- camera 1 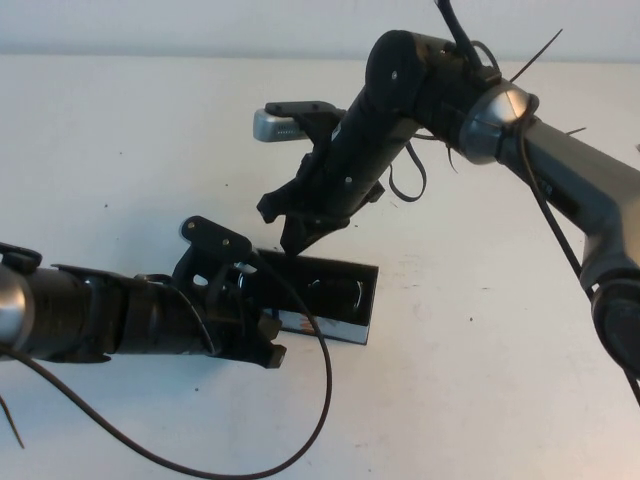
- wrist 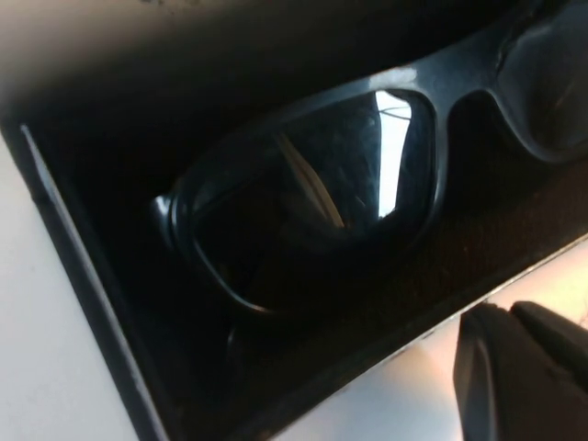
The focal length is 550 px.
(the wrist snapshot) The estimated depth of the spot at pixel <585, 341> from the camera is 9.3 centimeters.
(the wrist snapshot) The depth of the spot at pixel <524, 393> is 7.8 centimeters.
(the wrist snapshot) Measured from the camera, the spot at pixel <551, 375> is 8.3 centimeters away.
